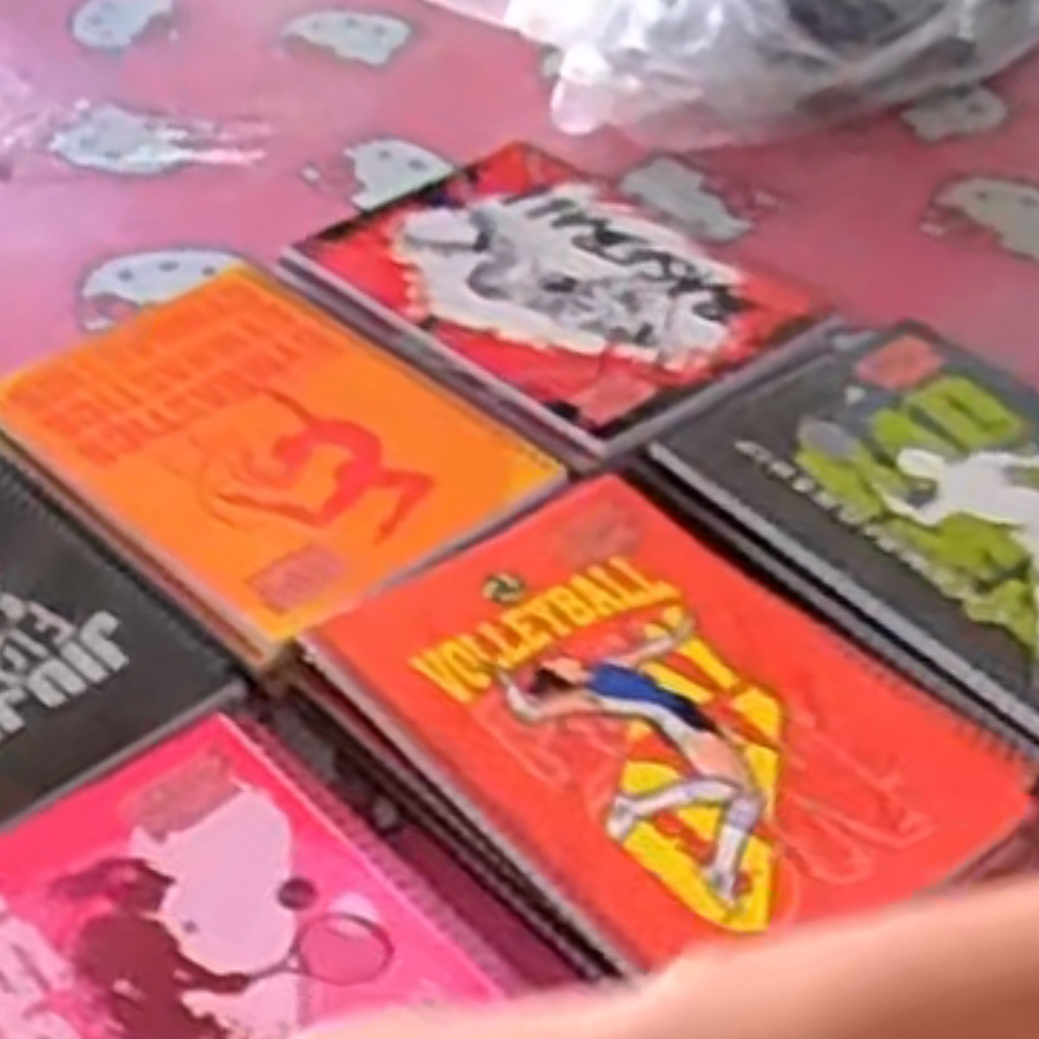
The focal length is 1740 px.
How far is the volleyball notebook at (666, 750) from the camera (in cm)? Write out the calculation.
Opposite edges: (304, 639), (1029, 816)
True size ≈ 25.0 cm
Size in the image = √((1029 - 304)² + (816 - 639)²) = 746 px
Depth = focal length × true size / size in the image = 1740 × 25.0 / 746 = 58.3 cm
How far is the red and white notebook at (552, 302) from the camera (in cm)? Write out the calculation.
Opposite edges: (281, 260), (823, 319)
True size ≈ 24.0 cm
Size in the image = √((823 - 281)² + (319 - 260)²) = 545 px
Depth = focal length × true size / size in the image = 1740 × 24.0 / 545 = 76.6 cm
